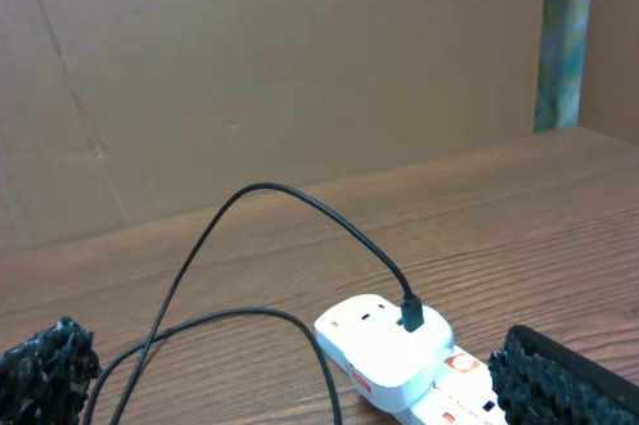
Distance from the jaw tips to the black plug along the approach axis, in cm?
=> approximately 13.7 centimeters
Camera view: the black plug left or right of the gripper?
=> right
